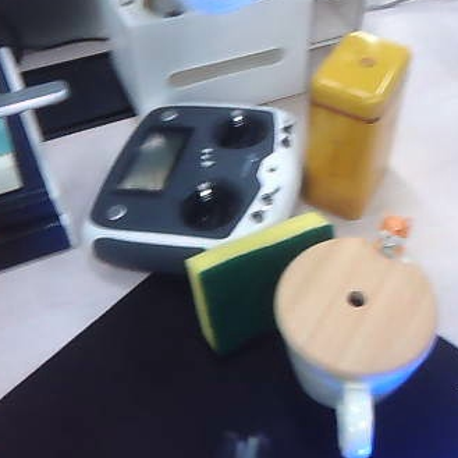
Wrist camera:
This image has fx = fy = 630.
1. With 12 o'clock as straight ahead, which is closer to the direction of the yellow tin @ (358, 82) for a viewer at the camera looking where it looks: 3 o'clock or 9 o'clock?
3 o'clock
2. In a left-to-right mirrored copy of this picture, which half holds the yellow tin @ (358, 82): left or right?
left
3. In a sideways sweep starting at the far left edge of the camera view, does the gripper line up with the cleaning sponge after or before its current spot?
before
